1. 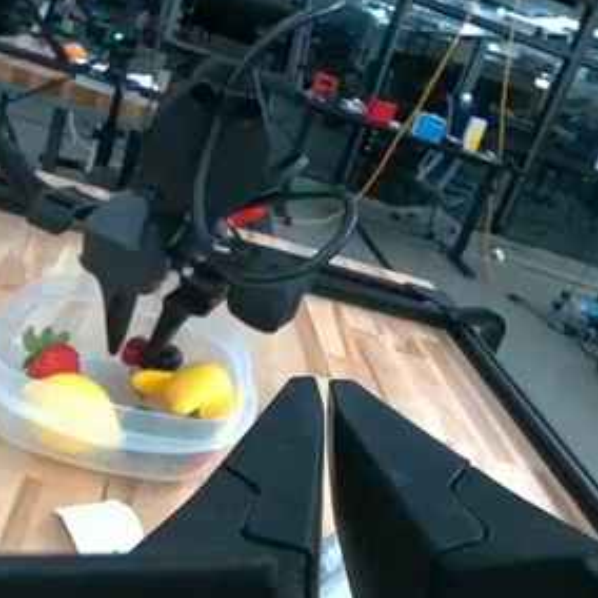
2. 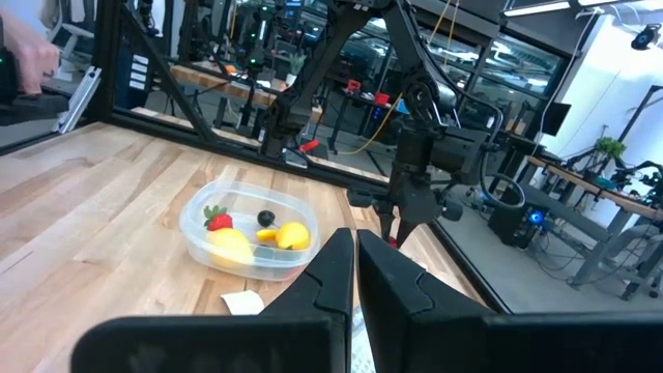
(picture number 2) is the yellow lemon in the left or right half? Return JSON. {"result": "left"}
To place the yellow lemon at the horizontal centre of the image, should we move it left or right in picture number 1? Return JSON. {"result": "right"}
